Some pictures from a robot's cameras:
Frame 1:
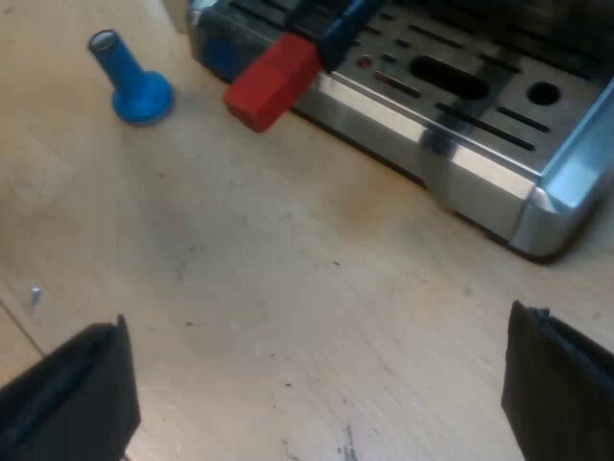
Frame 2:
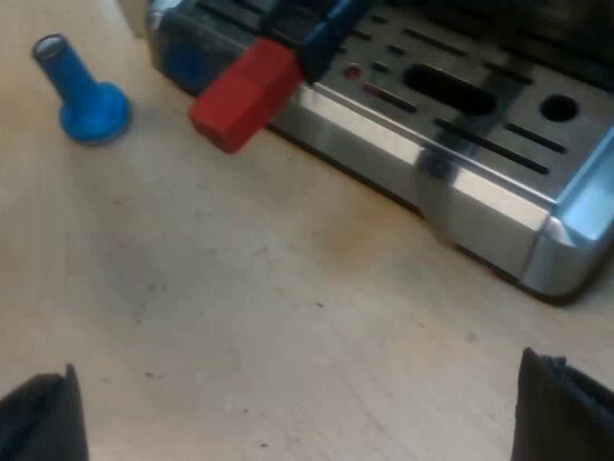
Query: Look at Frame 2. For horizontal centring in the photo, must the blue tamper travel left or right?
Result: Right
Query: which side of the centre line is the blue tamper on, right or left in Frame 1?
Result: Left
